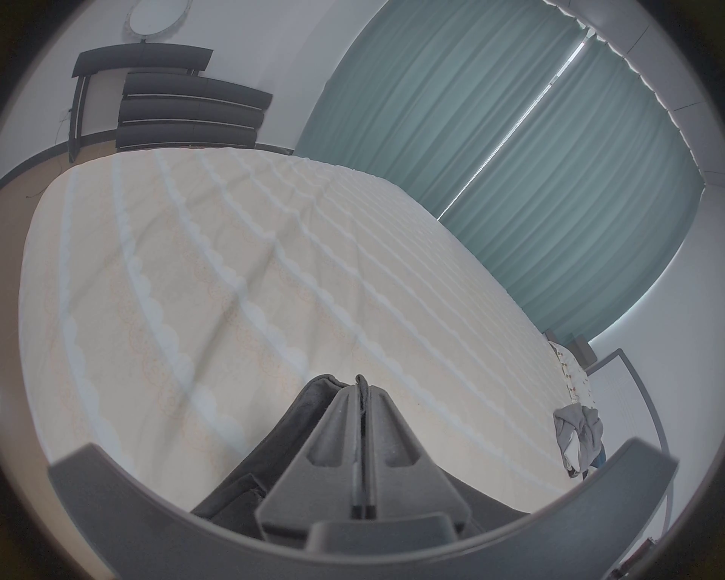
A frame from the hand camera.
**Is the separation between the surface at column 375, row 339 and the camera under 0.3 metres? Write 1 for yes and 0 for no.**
1

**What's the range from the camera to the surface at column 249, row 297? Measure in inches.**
6.7 inches

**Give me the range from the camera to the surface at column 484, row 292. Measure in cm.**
63.2 centimetres

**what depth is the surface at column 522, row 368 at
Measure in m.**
0.427 metres

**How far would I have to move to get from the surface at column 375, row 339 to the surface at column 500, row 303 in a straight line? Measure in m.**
0.724 metres

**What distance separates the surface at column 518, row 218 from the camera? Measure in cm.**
111.0 centimetres

